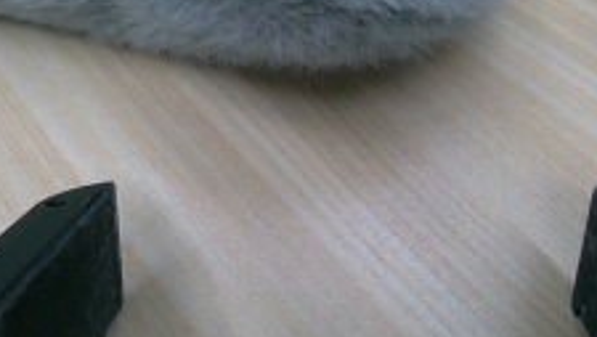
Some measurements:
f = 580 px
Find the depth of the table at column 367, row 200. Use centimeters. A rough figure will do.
11 centimeters
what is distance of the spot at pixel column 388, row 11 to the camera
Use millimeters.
104 millimeters
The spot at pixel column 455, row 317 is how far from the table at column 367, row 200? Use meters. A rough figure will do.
0.03 meters
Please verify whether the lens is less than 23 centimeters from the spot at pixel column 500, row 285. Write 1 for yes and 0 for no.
1
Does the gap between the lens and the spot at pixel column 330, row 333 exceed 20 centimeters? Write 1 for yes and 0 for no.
0
